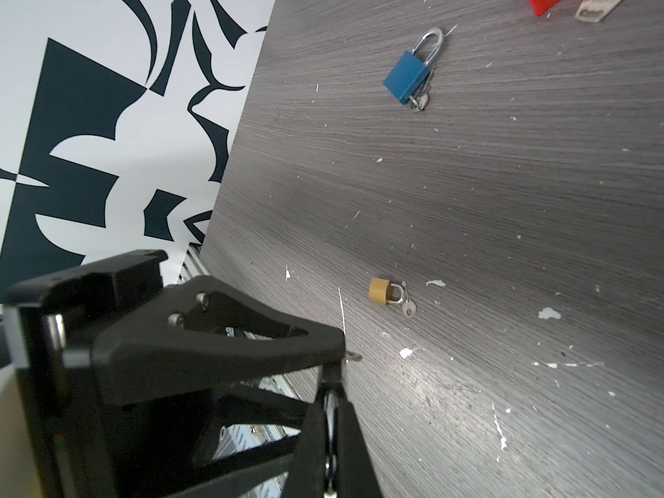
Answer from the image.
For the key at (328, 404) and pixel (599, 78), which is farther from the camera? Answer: pixel (599, 78)
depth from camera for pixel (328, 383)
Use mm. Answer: 101 mm
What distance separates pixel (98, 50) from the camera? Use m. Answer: 0.489 m
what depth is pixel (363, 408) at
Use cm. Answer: 26.3 cm
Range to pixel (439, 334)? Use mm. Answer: 226 mm
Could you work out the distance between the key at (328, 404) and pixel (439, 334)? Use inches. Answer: 6.3 in
